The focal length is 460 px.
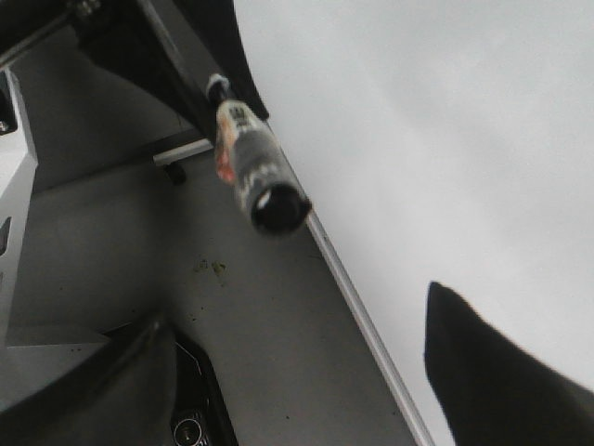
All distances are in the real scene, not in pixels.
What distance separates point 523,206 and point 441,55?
140 mm

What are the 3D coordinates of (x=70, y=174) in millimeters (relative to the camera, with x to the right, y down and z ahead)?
(-609, -103, 1253)

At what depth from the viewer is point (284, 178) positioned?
14.0 cm

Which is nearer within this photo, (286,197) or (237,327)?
(286,197)

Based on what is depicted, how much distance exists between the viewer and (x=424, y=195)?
0.39 m

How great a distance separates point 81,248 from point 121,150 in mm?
281

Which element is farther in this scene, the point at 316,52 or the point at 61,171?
the point at 61,171

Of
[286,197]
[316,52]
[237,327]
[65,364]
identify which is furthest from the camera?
[237,327]

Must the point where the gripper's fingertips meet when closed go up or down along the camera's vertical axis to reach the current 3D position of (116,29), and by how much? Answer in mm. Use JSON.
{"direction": "up", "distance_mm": 99}

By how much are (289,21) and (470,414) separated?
0.48 m

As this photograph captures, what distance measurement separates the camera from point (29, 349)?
580mm

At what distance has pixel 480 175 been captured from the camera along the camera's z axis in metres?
0.35

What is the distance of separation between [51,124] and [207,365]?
74.2 centimetres

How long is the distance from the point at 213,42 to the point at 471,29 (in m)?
0.25

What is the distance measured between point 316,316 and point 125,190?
610 millimetres

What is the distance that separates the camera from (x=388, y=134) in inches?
16.28

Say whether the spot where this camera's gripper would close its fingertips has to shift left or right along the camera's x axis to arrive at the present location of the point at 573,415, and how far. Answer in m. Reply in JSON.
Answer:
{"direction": "right", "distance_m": 0.036}

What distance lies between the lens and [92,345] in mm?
706

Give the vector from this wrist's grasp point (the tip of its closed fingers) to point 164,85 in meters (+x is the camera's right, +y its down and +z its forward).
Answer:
(-0.057, -0.085, 0.075)

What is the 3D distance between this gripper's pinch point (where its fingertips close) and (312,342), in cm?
97.1

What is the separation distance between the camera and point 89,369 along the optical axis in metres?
0.08

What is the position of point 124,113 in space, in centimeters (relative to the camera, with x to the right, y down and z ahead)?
(-44.3, -25.7, 120.3)

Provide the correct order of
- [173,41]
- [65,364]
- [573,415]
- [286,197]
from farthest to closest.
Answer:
[65,364] > [173,41] > [286,197] > [573,415]

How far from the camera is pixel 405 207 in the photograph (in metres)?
0.40

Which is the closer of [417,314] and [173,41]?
[173,41]

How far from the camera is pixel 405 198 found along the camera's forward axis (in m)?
0.40

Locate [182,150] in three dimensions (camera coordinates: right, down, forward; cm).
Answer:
(-30.5, -17.0, 125.0)
